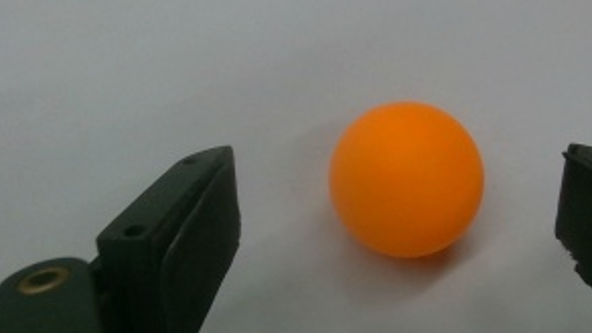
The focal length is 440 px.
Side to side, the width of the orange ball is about 3.7cm.
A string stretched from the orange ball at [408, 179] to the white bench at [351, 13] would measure 9.6cm.
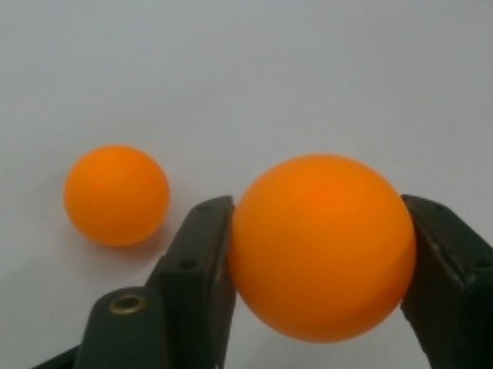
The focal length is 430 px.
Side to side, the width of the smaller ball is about 3.8cm.
